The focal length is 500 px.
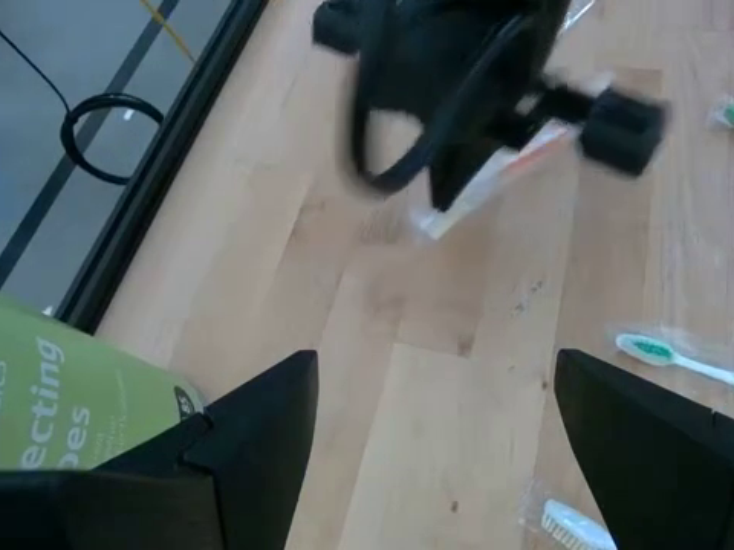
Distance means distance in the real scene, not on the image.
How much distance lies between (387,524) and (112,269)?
0.251 m

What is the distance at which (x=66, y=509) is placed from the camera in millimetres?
38

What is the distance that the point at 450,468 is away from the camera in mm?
267

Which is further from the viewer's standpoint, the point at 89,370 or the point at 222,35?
the point at 222,35

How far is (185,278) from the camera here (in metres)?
0.349

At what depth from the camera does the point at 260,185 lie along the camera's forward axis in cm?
37.4

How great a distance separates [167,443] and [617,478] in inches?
2.77

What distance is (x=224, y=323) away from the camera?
0.329 meters

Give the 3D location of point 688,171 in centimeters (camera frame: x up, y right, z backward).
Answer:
(6.9, 21.5, -31.9)

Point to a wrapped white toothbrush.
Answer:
(497,173)

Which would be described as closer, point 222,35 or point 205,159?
point 205,159

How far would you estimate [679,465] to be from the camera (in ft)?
0.213

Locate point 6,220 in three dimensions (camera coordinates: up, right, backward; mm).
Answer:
(168, -1112, -1565)

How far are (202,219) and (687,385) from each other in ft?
1.089

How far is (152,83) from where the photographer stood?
5.685 feet

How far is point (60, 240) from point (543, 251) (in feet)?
5.116

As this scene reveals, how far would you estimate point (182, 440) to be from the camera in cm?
6.6

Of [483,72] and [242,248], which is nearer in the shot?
[483,72]
